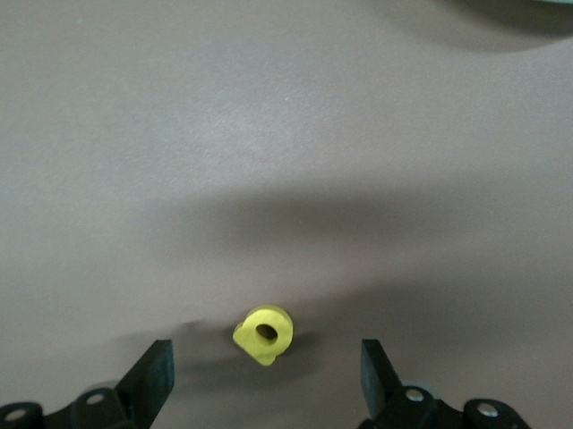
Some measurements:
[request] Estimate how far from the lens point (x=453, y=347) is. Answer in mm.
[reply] Approximately 173 millimetres.
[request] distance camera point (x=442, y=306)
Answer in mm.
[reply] Approximately 171 millimetres.
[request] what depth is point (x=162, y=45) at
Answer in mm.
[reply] Approximately 156 millimetres.
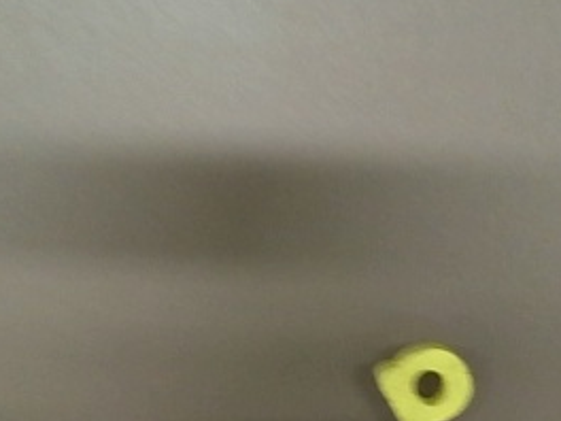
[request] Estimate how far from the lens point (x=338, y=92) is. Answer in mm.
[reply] Approximately 238 millimetres.
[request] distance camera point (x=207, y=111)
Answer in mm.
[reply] Approximately 236 millimetres.
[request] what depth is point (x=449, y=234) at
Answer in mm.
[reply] Approximately 248 millimetres.
